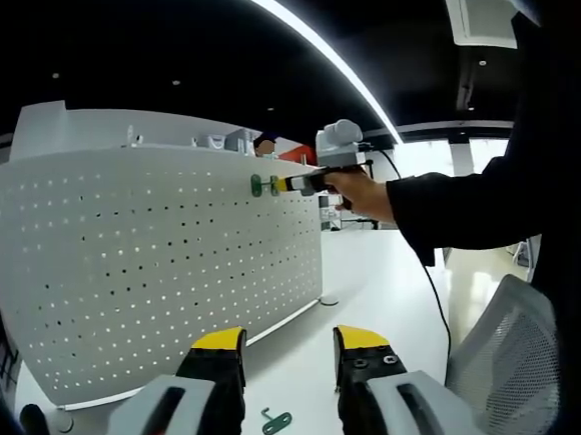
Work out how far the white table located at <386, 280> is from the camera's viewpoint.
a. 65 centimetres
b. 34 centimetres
a
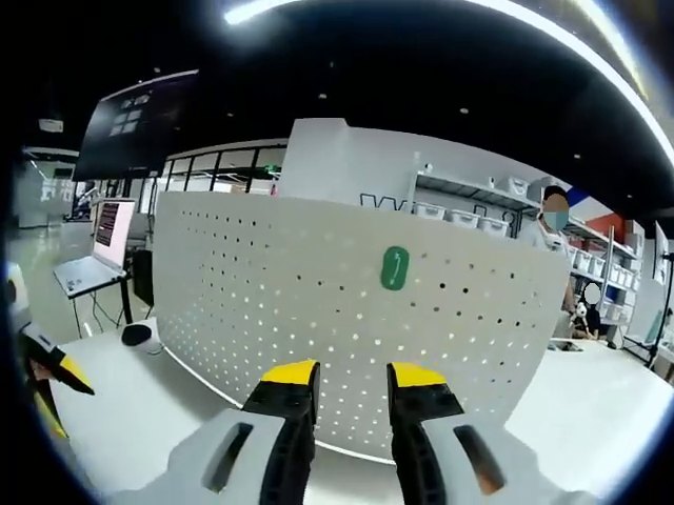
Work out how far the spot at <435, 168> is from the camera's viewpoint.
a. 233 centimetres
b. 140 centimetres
a
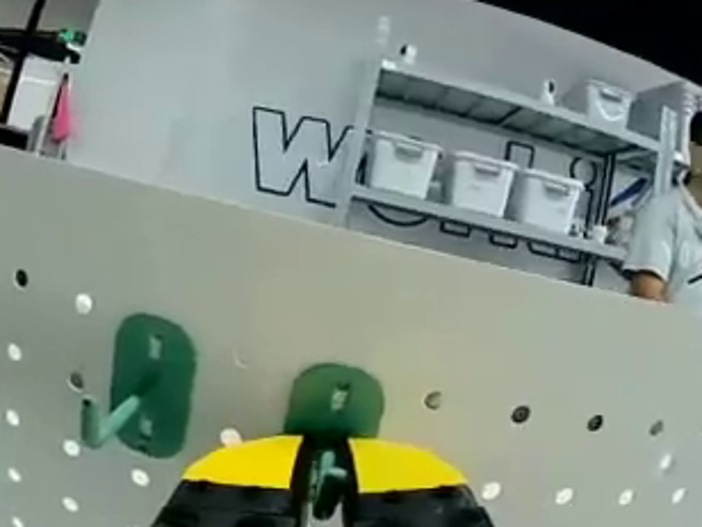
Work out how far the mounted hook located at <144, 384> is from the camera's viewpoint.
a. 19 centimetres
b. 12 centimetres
b
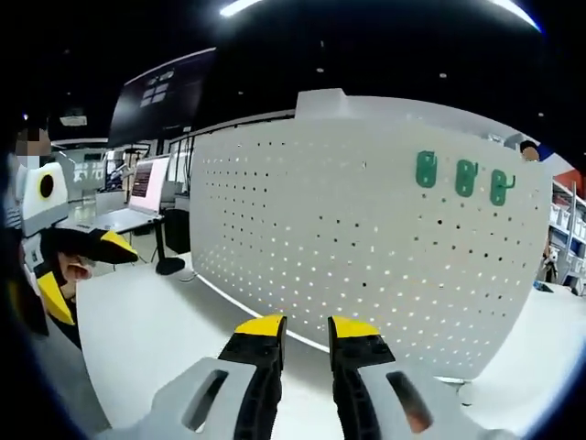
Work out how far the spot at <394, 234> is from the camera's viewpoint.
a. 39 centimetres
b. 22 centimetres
b
